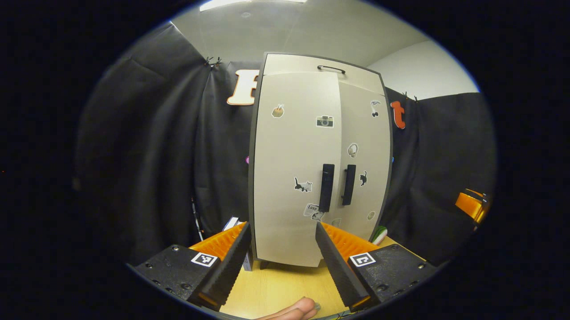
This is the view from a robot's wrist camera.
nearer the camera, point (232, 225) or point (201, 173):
point (232, 225)
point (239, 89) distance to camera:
0.705 m
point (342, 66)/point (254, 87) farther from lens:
point (254, 87)
